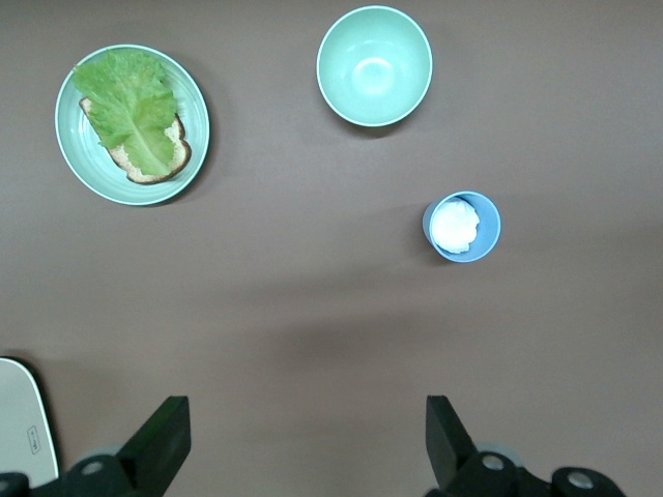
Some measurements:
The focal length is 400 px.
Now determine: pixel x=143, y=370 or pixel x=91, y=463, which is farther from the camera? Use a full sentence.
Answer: Between pixel x=143, y=370 and pixel x=91, y=463, the object deeper in the scene is pixel x=143, y=370.
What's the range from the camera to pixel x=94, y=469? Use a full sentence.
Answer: Looking through the camera, pixel x=94, y=469 is about 10.2 centimetres away.
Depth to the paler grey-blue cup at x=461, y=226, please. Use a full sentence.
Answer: Seen from the camera, the paler grey-blue cup at x=461, y=226 lies at a depth of 50.2 centimetres.
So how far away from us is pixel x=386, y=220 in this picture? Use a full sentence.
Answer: The depth of pixel x=386, y=220 is 54.3 centimetres.
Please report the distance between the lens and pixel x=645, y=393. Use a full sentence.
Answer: Pixel x=645, y=393 has a depth from the camera of 56.9 centimetres.
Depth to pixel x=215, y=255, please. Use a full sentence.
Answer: The distance between the camera and pixel x=215, y=255 comes out to 55.6 centimetres.
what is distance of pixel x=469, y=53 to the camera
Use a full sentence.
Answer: Pixel x=469, y=53 has a depth from the camera of 50.9 centimetres.
